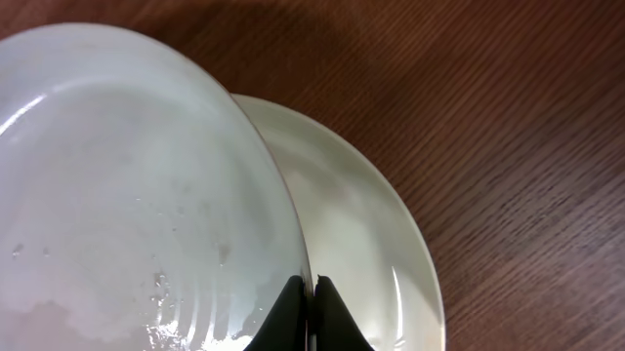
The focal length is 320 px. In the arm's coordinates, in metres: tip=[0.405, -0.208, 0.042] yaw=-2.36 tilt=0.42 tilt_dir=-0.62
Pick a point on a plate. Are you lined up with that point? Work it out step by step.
Plate: pixel (365, 244)
Going straight down, the gripper lands at: (318, 248)
Error right in the image ≈ 0.021 m
Error up in the image ≈ 0.003 m
Image right, in the arm's axes = (cos(yaw), sin(yaw)) = (cos(-2.36), sin(-2.36)) = (-0.710, -0.704)
Image up, in the arm's axes = (-sin(yaw), cos(yaw)) = (0.704, -0.710)
Move = error right × image right + error up × image up = 0.021 × (-0.710, -0.704) + 0.003 × (0.704, -0.710) = (-0.013, -0.017) m
Target = tip + move = (0.405, -0.208) + (-0.013, -0.017) = (0.392, -0.225) m
Distance to move = √((-0.013)² + (-0.017)²) = 0.021 m
Lined up (within 0.02 m)? 0.021 ≥ 0.02, so no
